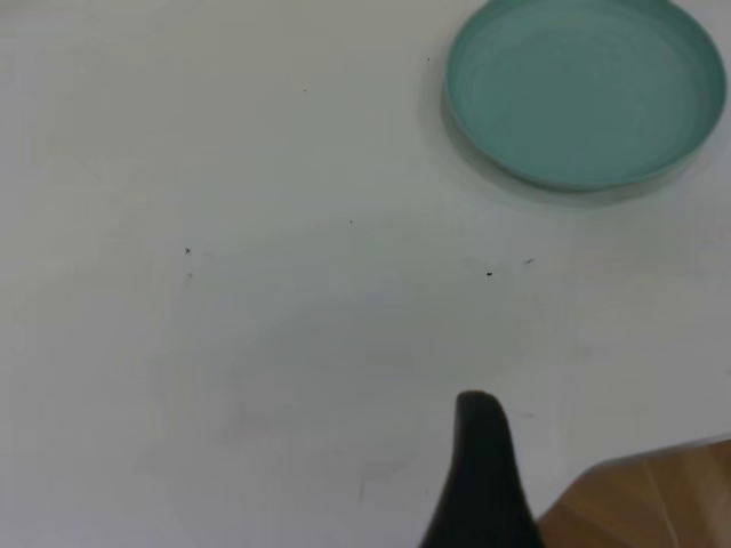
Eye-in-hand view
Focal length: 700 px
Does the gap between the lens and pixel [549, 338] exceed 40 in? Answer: no
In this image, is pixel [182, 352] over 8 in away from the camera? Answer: yes
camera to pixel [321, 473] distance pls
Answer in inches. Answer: 16.7
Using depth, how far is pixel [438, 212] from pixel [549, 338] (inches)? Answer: 4.7
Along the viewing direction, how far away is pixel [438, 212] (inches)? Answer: 19.6
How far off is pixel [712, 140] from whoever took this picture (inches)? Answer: 19.8
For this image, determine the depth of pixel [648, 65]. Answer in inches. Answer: 21.1
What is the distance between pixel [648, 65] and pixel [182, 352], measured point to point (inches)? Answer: 15.9
